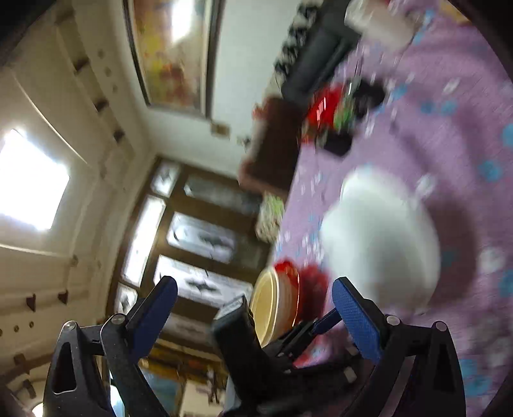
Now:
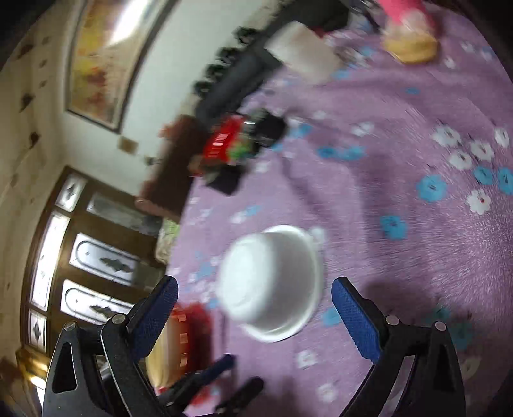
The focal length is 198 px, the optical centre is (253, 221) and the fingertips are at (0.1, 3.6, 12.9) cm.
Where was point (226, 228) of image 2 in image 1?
[341, 188]
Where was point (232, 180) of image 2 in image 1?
[344, 142]
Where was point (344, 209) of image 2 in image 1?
[449, 158]
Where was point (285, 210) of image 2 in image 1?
[396, 165]
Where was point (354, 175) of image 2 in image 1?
[453, 127]
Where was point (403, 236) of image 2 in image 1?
[498, 178]
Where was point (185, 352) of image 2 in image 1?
[296, 307]
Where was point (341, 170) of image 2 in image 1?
[442, 123]
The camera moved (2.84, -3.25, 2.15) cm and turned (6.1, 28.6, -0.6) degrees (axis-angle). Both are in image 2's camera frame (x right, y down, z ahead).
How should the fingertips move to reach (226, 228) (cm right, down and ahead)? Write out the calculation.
Same point in image 1: (341, 188)
Lens distortion: too large to triangulate
Depth by eye ≈ 34.9 cm
Right of the camera = (x - centre x) · depth / focal length = (226 - 253) · 34.9 / 198 = -4.8 cm
Down from the camera = (y - centre y) · depth / focal length = (228 - 221) · 34.9 / 198 = 1.2 cm
Offset = (right, down, depth) - fingertips = (-4.8, 1.2, 34.9) - (0.1, 3.6, 12.9) = (-4.9, -2.4, 22.0) cm
Would the fingertips close on that exact spot? no
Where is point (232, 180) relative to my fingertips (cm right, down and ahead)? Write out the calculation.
Same point in image 1: (344, 142)
Lens distortion: too large to triangulate
Depth by eye ≈ 36.1 cm
Right of the camera = (x - centre x) · depth / focal length = (232 - 253) · 36.1 / 198 = -3.8 cm
Down from the camera = (y - centre y) · depth / focal length = (180 - 221) · 36.1 / 198 = -7.5 cm
Offset = (right, down, depth) - fingertips = (-3.8, -7.5, 36.1) - (0.1, 3.6, 12.9) = (-3.9, -11.1, 23.2) cm
Would the fingertips close on that exact spot? no
